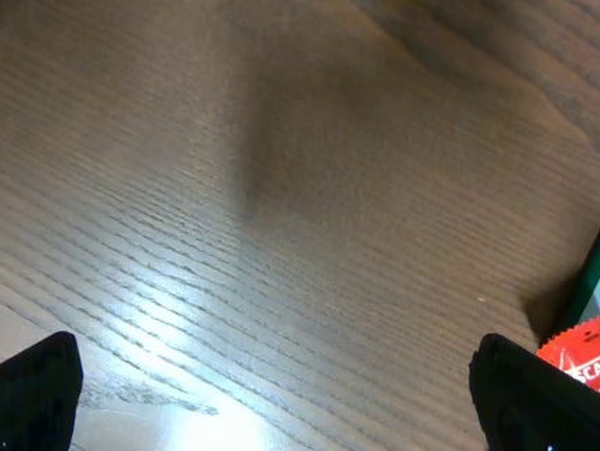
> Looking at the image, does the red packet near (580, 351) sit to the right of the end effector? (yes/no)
Yes.
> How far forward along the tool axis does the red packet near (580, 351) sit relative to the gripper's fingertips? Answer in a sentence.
Only counting the approach direction, the red packet near (580, 351) is forward of the fingertip plane by 75 mm.
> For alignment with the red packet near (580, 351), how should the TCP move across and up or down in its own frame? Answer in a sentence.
To line the gripper up with the red packet near (580, 351) in its own frame, it should move 132 mm to the right and 72 mm down.
